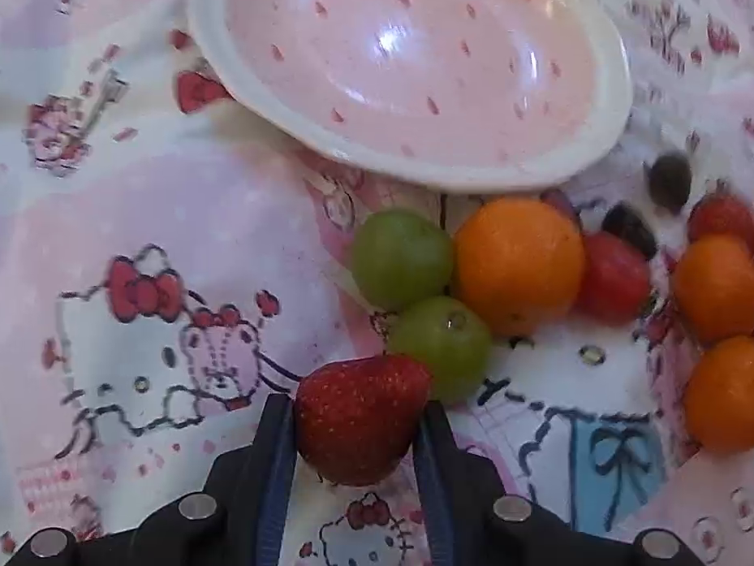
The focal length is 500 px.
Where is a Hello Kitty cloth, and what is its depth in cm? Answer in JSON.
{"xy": [22, 273], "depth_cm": 13.2}
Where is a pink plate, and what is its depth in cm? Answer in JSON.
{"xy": [414, 38], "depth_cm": 20.8}
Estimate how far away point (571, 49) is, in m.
0.21
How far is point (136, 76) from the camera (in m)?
0.17
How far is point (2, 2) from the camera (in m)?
0.16
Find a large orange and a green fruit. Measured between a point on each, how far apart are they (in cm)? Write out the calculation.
Large orange: pixel (518, 254), depth ≈ 13.8 cm
Green fruit: pixel (437, 331), depth ≈ 13.7 cm
Difference in the image plane ≈ 3.3 cm
Depth difference = 13.8 - 13.7 = 0.1 cm
Distance = √(difference in the image plane² + depth difference²) = √(3.3² + 0.1²) = 3.3 cm
